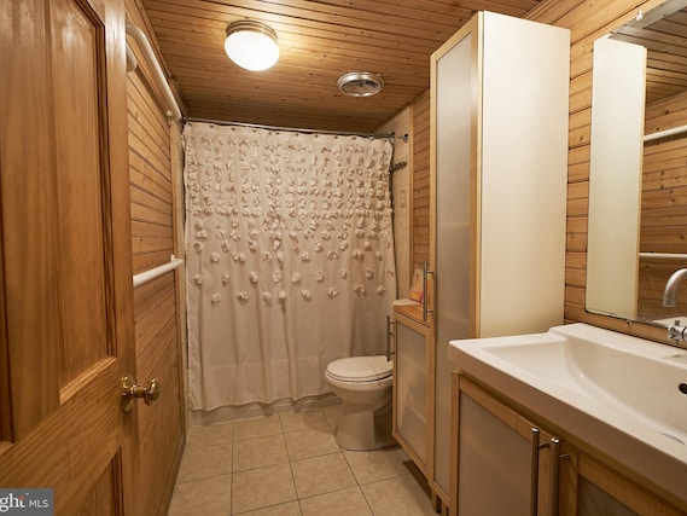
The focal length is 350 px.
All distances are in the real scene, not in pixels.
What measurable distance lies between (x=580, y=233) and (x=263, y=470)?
206cm

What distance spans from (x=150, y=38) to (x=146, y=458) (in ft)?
6.22

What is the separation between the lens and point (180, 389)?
2.28 m

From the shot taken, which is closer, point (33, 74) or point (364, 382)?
point (33, 74)

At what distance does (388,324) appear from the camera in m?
2.70

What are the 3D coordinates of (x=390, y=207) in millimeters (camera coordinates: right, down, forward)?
(395, -420, 2880)

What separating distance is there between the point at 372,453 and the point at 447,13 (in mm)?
2462

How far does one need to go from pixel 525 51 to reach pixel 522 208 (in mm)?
582

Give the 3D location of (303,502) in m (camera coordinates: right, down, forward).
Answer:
(-0.20, 1.25, 1.80)

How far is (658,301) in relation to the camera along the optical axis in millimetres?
1078

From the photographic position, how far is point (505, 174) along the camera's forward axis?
4.20ft

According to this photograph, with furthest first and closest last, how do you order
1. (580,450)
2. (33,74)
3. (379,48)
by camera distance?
(379,48), (580,450), (33,74)

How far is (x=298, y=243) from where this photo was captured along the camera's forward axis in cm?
266

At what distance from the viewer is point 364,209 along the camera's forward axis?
109 inches

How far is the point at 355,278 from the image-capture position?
111 inches

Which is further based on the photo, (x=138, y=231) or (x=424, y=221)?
(x=424, y=221)

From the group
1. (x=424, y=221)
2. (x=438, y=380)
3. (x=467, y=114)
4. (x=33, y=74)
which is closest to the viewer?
(x=33, y=74)

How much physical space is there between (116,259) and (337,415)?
7.65ft

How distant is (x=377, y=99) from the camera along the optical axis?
8.38 feet

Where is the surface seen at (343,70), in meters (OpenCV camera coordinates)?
(0.00, -1.14, 2.13)

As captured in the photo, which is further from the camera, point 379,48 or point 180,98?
point 180,98

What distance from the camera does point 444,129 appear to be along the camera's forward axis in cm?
150

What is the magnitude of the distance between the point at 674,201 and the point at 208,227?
96.3 inches
